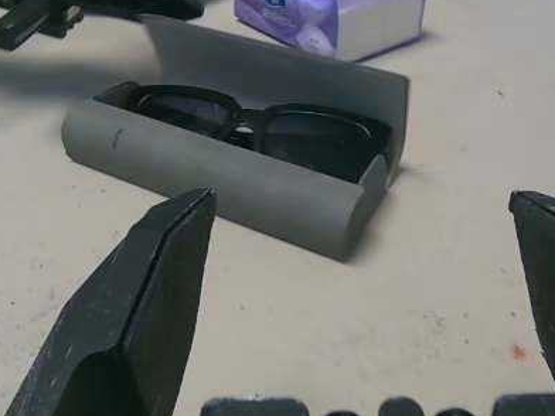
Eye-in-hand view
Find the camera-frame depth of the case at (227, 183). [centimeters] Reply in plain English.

Relative to the camera, the case at (227, 183) sits at a depth of 24.4 cm.

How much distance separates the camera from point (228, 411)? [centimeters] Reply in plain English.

From the lens, point (228, 411) is about 6.4 cm away.

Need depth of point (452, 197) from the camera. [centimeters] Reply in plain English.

The camera sees point (452, 197) at a depth of 27.2 cm.

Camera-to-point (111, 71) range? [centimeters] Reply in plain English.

From the lens, point (111, 71) is about 36.1 cm away.

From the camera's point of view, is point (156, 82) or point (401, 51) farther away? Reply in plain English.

For point (401, 51) versus point (156, 82), the deeper object is point (401, 51).

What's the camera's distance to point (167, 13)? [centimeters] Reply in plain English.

The estimated depth of point (167, 13) from the camera is 31.6 cm.

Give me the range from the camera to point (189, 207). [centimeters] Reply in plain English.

The distance from the camera to point (189, 207) is 11.2 cm.

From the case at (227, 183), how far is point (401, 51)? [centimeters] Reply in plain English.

From the case at (227, 183) to point (401, 51) it is 23.2 cm.

